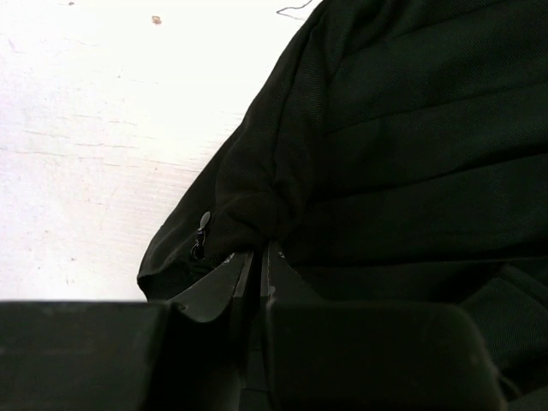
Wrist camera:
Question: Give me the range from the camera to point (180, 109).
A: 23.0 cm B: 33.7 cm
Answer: A: 23.0 cm

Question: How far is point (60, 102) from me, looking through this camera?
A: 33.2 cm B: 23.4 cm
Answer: B: 23.4 cm

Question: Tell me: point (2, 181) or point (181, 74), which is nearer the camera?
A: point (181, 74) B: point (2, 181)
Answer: A: point (181, 74)

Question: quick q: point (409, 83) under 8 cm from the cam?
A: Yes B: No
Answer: B: No

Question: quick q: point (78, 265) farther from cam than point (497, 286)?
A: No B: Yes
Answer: B: Yes

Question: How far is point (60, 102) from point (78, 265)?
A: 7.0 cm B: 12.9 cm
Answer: B: 12.9 cm

